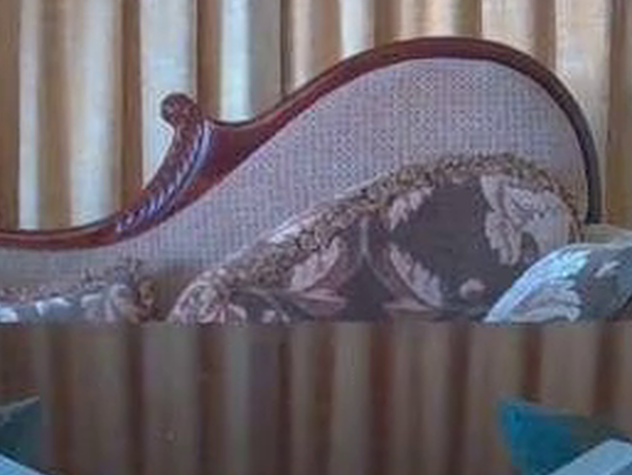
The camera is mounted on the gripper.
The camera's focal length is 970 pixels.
[request] quick q: point [30, 77] under 100 centimetres from the cam? Reply YES or NO.
[reply] NO
[request] Which is at less depth: point [566, 28] or point [473, 459]?
[reply] point [473, 459]
[request] Which one is more distant from the lens: point [210, 57] or point [180, 365]?
[reply] point [210, 57]
[request] At what distance from the camera does point [261, 55] appear? Give it in cm. A rough figure will do.
[reply] 234
